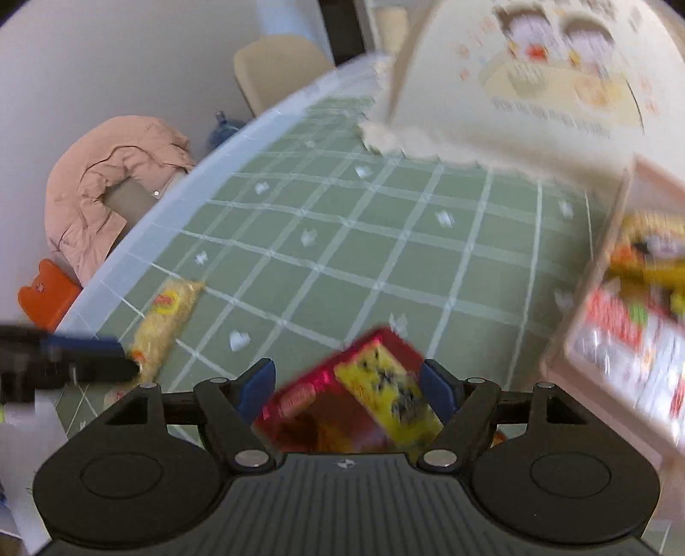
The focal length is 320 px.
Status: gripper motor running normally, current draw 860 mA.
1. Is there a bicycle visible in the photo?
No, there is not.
2. Can you tell me whether the large cream food cover at pixel <535, 86> or the point at pixel <599, 300> is closer to the camera?
The point at pixel <599, 300>.
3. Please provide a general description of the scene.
A black gripper is positioned over a table covered with a checked cloth, with a colourful packaged item near its jaws. An open box of packaged items stands on the right, and a pale cover decorated with cartoon figures is behind it. Chairs are visible in the background, one of which has a garment draped over it.
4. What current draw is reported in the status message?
860 mA.
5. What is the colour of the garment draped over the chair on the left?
The garment is a pale peach-pink colour.
